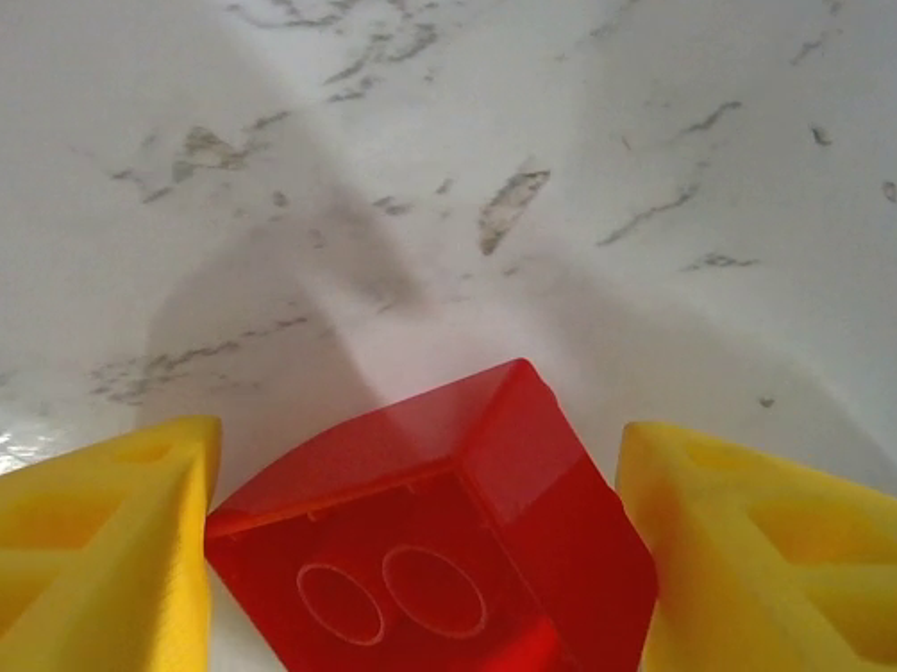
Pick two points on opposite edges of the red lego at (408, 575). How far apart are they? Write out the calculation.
Physical span ≈ 5.1 cm
Opposite edges: (259, 629), (617, 500)
Span in the image = √((617 - 259)² + (629 - 500)²) = 381 px
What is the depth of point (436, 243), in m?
0.100
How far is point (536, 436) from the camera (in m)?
0.090
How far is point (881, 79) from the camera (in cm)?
10.5
